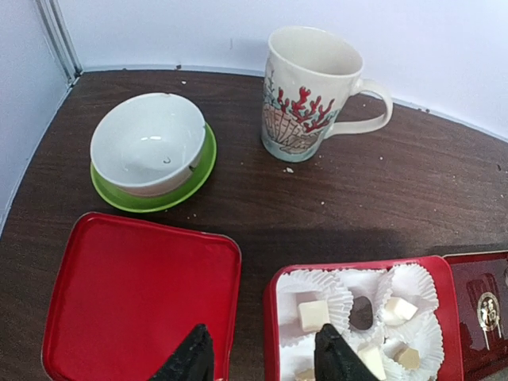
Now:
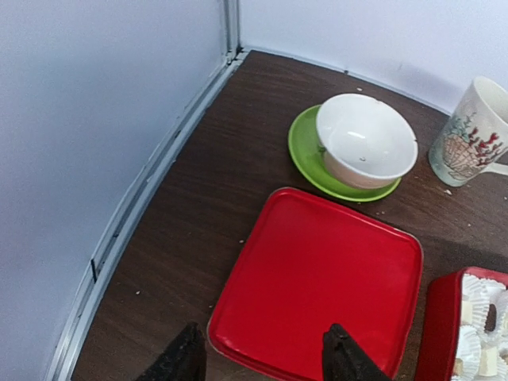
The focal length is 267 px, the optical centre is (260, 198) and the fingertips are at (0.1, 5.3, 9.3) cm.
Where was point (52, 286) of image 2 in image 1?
out of view
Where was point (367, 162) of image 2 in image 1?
[171, 162]
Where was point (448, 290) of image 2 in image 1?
[267, 294]
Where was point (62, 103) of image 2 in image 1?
out of view
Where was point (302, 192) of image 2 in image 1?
[104, 214]
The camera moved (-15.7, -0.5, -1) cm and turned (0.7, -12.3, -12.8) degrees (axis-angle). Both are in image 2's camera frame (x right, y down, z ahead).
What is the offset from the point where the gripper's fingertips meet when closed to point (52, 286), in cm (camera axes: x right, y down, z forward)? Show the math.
Match in image 1: out of view, so can't triangulate
Depth by eye ~ 22.3 cm
Right of the camera ~ -23.0 cm
Down from the camera ~ 9.7 cm
Offset = (right, down, depth) - fingertips = (-23.0, 9.7, 22.3) - (0.1, 5.3, 9.3) = (-23.1, 4.4, 13.0) cm
Is that point where the fingertips would close? no
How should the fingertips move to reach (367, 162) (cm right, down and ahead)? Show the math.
Match in image 1: (171, 162)
Lens distortion: too large to triangulate
Depth by eye ~ 30.7 cm
Right of the camera ~ 13.1 cm
Down from the camera ~ -4.4 cm
Offset = (right, down, depth) - fingertips = (13.1, -4.4, 30.7) - (0.1, 5.3, 9.3) = (13.0, -9.7, 21.4) cm
Is that point where the fingertips would close? no
